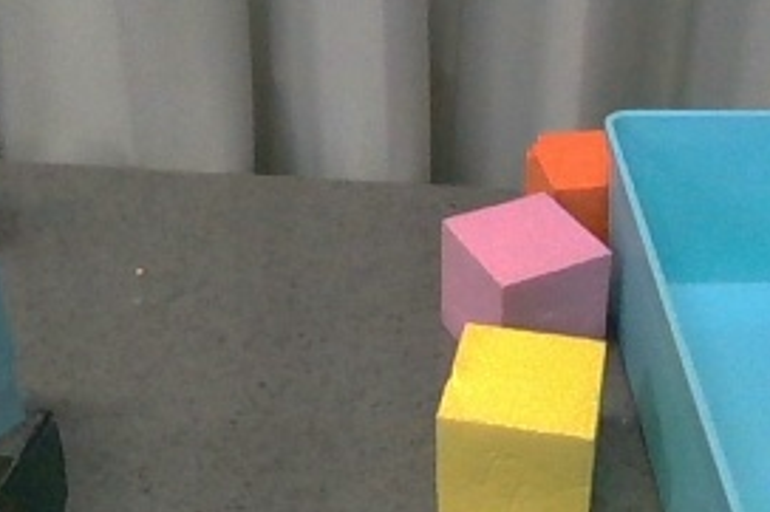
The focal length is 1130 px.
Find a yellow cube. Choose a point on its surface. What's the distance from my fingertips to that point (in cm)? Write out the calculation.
Where the fingertips would meet: pixel (500, 442), depth ~ 10.0 cm
Yellow cube: pixel (519, 400), depth ~ 42.6 cm
Forward = object depth - fingertip depth = 42.6 - 10.0 = 32.6 cm
Right of the fingertips ~ 3.3 cm
Down from the fingertips ~ 5.7 cm
Total distance = sqrt(forward**2 + right**2 + down**2) = sqrt(32.6**2 + 3.3**2 + 5.7**2) = 33.3 cm
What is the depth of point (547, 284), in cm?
50.4
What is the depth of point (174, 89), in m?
0.683
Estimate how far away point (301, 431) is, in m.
0.503
